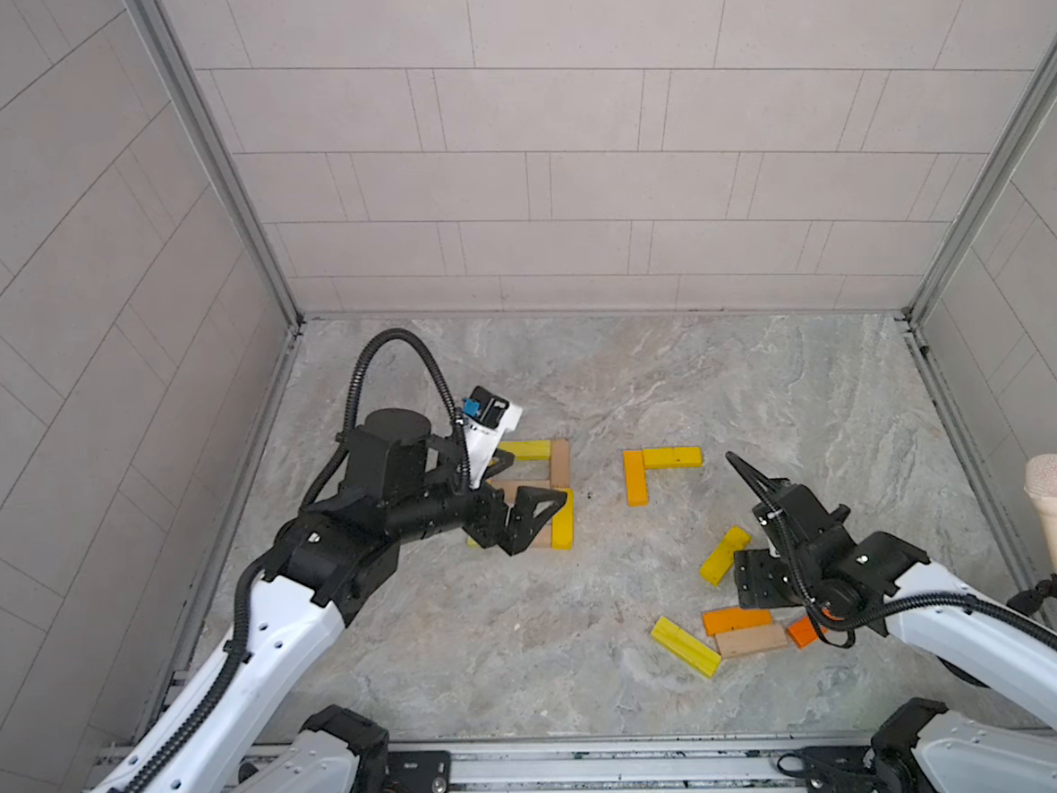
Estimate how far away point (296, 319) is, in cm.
122.6
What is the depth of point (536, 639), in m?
0.85
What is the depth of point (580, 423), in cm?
107.4
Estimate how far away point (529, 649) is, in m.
0.85
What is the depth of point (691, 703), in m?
0.81
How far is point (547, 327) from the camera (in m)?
1.22
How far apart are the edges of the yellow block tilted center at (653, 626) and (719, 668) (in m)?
0.09
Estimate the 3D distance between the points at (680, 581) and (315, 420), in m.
0.63
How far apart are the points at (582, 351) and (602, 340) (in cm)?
4.8
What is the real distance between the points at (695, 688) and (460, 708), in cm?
29.1
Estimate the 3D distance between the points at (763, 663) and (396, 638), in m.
0.48
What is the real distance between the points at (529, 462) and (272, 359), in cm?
54.8
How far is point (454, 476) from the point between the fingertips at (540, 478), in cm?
11.7
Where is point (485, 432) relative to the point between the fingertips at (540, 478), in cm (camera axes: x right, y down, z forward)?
-4.6, -5.9, -9.6
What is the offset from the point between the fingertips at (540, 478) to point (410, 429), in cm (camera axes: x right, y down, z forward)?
-10.1, -6.9, -16.0
